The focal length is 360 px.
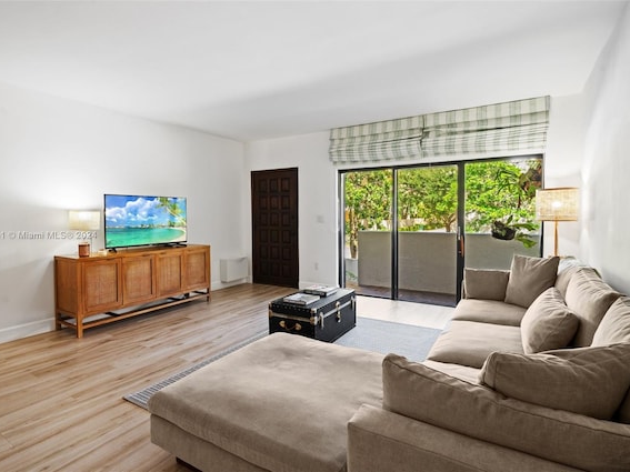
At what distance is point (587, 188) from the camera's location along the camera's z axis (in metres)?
3.53

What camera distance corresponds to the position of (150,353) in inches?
124

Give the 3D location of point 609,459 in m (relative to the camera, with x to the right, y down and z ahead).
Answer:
(0.69, 0.52, 0.87)

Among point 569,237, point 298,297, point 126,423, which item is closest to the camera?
point 126,423

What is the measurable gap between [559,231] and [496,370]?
12.7 ft

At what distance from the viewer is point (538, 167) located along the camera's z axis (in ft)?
14.3

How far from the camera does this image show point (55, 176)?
12.6ft

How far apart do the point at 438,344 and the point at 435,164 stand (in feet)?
10.5

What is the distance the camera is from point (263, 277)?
20.9ft

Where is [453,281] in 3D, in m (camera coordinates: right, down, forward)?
(1.84, 0.60, 4.85)

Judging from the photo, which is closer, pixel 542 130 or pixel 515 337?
pixel 515 337

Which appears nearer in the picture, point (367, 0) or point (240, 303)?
point (367, 0)

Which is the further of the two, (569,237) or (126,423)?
(569,237)

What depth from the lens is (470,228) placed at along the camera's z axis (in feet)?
15.4

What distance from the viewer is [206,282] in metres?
4.98

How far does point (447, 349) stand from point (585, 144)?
3.02 meters

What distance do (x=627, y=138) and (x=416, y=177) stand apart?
2882 millimetres

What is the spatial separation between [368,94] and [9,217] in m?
3.82

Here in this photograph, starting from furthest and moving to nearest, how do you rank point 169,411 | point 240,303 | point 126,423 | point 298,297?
point 240,303, point 298,297, point 126,423, point 169,411

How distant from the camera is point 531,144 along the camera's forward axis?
4200 mm

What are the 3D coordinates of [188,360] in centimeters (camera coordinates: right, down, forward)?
(-106, 104, 303)

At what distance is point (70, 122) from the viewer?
3963 millimetres

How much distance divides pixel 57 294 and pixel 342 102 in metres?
3.75
